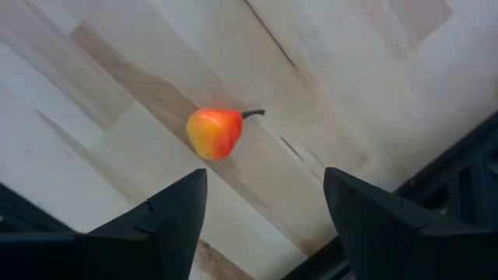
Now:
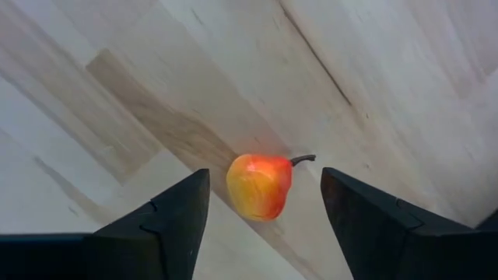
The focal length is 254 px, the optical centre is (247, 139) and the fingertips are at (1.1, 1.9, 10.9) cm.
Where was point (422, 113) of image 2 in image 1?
[361, 76]
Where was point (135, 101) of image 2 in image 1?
[112, 63]
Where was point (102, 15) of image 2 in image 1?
out of view
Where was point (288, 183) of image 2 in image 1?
[238, 131]
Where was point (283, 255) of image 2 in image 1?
[243, 195]
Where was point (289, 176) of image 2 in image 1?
[239, 126]
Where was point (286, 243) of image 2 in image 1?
[244, 183]
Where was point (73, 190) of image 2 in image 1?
[67, 136]
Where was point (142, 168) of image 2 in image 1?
[121, 118]
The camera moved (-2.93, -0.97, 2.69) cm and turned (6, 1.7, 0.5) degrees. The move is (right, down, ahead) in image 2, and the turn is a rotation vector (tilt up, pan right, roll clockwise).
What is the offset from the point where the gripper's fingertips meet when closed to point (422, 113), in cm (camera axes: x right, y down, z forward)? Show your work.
In image 1: (361, 76)
Lens distortion: small
With the camera's turn undone = (361, 76) rotated by (-6, -1.7, -0.5) degrees = (349, 103)
Disparity in x = 349 − 422 = -73 px
Pixels from centre = 349 − 247 = 102 px
Depth = (focal length × move right − pixels from centre × move ahead) ÷ disparity = (254 × (-2.93) − 102 × 2.69) ÷ (-73) = (-744.22 − 274.38) ÷ (-73) = -1018.6 ÷ (-73) = 14.0 cm
Right of the camera ≈ 9.8 cm
Down from the camera ≈ -1.5 cm
Offset = (right, down, depth) − fingertips = (9.8, -1.5, 14.0) − (1.1, 1.9, 10.9) = (8.7, -3.4, 3.1) cm
Would closing now pinch that exact spot? no
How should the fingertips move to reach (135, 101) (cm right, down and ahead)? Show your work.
In image 1: (112, 63)
Lens distortion: small
With the camera's turn undone = (112, 63) rotated by (-6, -1.7, -0.5) degrees = (105, 91)
Disparity in x = 105 − 135 = -30 px
Pixels from centre = 105 − 247 = -142 px
Depth = (focal length × move right − pixels from centre × move ahead) ÷ disparity = (254 × (-2.93) − (-142) × 2.69) ÷ (-30) = (-744.22 − (-381.98)) ÷ (-30) = -362.24 ÷ (-30) = 12.1 cm
Right of the camera = (x − centre x) × depth ÷ focal length = (135 − 247) × 12.1 ÷ 254 = -5.3 cm
Down from the camera = (y − centre y) × depth ÷ focal length = (101 − 139) × 12.1 ÷ 254 = -1.8 cm
Offset = (right, down, depth) − fingertips = (-5.3, -1.8, 12.1) − (1.1, 1.9, 10.9) = (-6.4, -3.7, 1.2) cm
Would closing now pinch that exact spot? no
